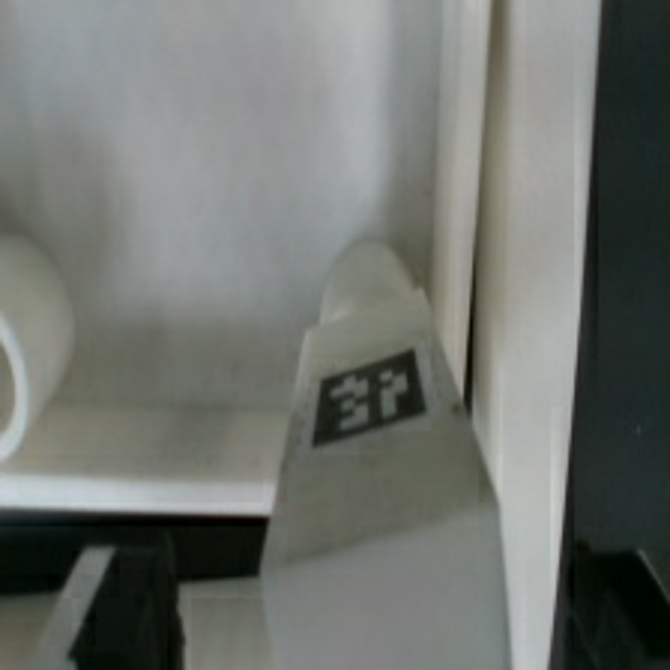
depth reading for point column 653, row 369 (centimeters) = 16.5
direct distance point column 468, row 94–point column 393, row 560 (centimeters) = 8.3
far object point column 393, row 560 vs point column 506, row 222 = point column 506, row 222
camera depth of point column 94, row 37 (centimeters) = 13.8
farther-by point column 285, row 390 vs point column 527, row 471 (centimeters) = 2.3
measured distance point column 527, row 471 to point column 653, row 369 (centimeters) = 6.1
